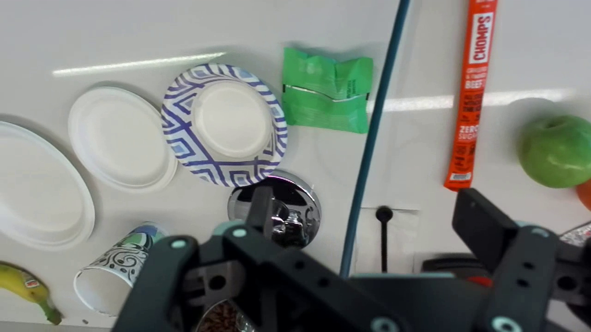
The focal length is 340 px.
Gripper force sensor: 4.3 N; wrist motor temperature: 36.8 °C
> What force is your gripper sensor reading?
My gripper force sensor reads 4.3 N.
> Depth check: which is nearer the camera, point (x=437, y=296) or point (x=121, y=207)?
Point (x=437, y=296).
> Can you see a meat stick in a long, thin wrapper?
Yes, there is one.
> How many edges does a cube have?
A cube has twelve edges.
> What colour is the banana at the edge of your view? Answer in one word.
Yellow
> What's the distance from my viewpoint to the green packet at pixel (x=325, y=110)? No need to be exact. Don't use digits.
Thirty-seven centimetres.
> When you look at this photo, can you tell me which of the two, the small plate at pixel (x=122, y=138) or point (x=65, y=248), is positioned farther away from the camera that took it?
Point (x=65, y=248).
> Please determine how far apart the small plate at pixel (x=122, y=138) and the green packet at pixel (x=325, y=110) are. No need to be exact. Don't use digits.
Twenty-eight centimetres.
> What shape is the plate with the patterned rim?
The plate with the patterned rim is round.
